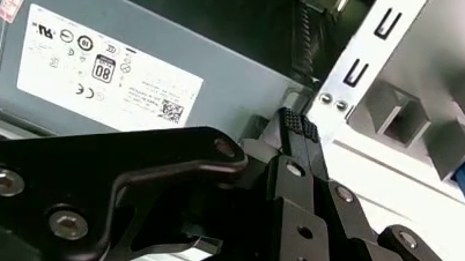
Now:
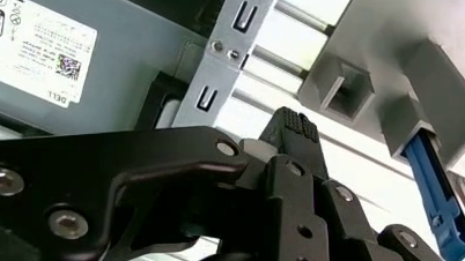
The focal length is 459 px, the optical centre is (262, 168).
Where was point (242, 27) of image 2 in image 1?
[351, 81]
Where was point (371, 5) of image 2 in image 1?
[424, 35]
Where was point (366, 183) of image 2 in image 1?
[409, 202]
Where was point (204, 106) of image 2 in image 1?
hidden
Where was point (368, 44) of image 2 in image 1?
[420, 72]
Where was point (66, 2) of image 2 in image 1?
[177, 54]
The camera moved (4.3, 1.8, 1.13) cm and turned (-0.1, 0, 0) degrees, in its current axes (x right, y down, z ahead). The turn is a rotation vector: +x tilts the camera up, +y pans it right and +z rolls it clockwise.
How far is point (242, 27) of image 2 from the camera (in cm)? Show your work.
Match in image 1: (351, 81)
Lens distortion: small
Without the rotation = (351, 81) rotated by (0.1, 0, 0) degrees = (351, 80)
Parallax in x = 351 - 242 = 109 px
Pixels from centre = 351 - 262 = 89 px
Depth = (focal length × move right - pixels from centre × move ahead) / parallax = (459 × 4.3 - 89 × 1.13) / 109 = (1973.7 - 100.57) / 109 = 1873.13 / 109 = 17.2 cm
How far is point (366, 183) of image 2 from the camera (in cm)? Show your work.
Match in image 1: (409, 202)
Lens distortion: small
Without the rotation = (409, 202) rotated by (0.1, 0, 0) degrees = (409, 201)
Parallax in x = 409 - 366 = 43 px
Pixels from centre = 409 - 262 = 147 px
Depth = (focal length × move right - pixels from centre × move ahead) / parallax = (459 × 4.3 - 147 × 1.13) / 43 = (1973.7 - 166.11) / 43 = 1807.59 / 43 = 42.0 cm
